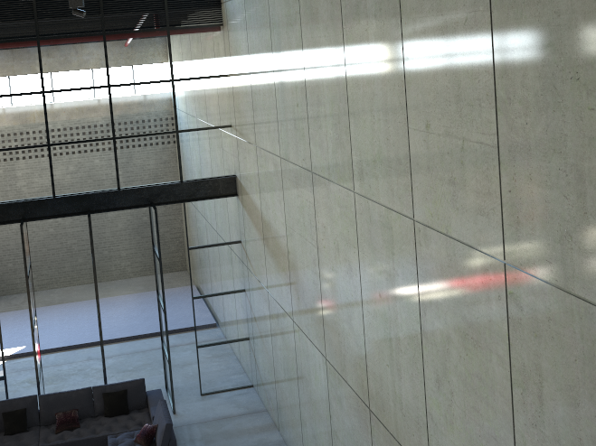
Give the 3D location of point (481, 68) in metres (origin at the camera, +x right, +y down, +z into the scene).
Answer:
(1.23, -1.04, 5.33)

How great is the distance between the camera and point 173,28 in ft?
42.8

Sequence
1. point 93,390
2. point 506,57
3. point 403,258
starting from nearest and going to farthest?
point 506,57, point 403,258, point 93,390

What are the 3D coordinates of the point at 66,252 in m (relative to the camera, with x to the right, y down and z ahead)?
(-6.18, 0.80, 21.12)

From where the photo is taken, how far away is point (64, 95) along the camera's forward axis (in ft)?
41.9

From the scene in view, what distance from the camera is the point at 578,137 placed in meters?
4.48

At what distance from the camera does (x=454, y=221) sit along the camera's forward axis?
6.09 m

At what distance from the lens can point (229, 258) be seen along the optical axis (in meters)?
14.2

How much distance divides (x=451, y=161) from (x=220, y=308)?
892 centimetres

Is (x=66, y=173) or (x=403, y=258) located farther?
(x=66, y=173)

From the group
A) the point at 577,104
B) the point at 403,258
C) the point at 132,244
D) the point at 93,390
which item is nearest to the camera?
the point at 577,104

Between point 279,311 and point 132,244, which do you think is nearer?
point 279,311

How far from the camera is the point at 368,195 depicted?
774 centimetres

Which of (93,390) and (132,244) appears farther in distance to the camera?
(132,244)

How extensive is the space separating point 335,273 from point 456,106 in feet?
12.0

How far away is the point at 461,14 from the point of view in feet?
17.9

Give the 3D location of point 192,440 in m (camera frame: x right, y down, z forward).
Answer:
(-1.68, 3.38, 12.99)

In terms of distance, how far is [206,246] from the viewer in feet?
45.9

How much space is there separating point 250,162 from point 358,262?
4.66 meters

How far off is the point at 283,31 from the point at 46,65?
488cm

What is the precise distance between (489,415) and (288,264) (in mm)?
5337

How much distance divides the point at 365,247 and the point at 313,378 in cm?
318

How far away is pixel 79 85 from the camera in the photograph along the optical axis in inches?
504
